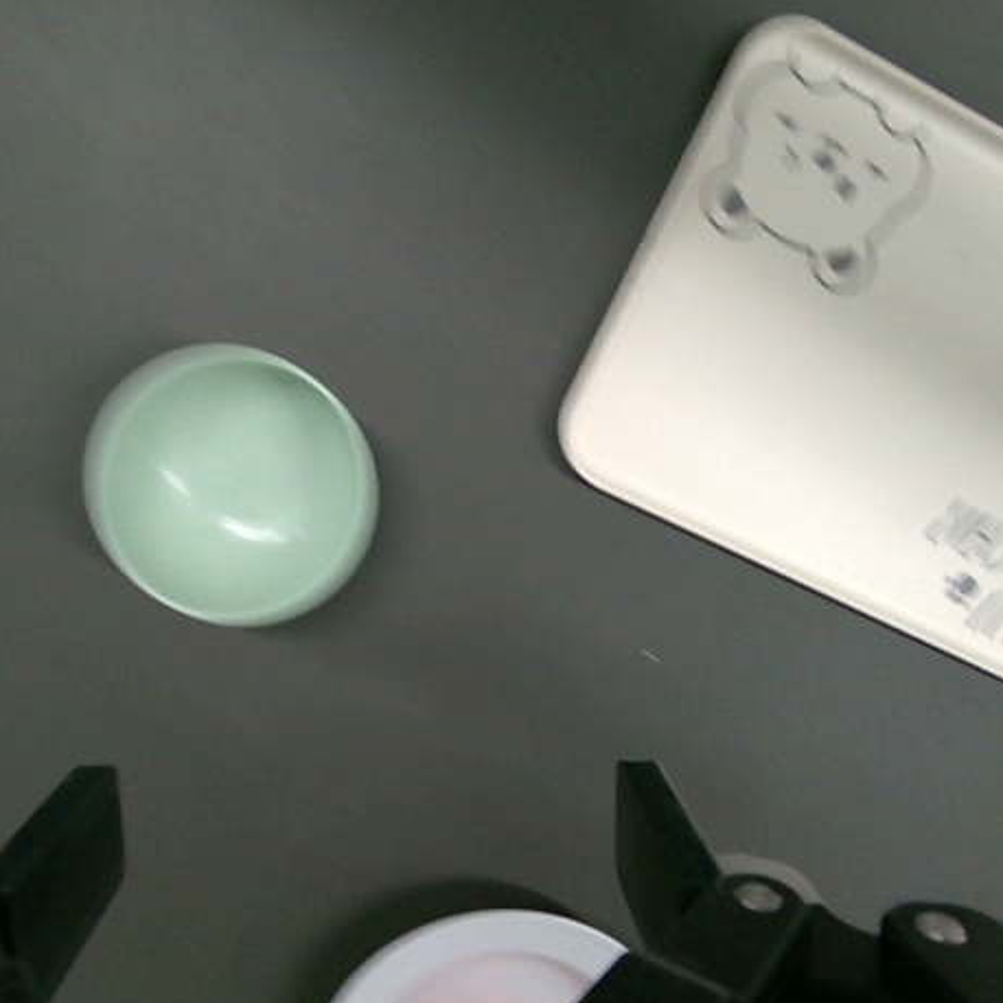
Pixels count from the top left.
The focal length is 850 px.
Judging by the image, how wide do you think the bowl is in centimeters?
=> 15 centimetres.
Depth reading at the bowl in centimeters?
=> 45 centimetres.
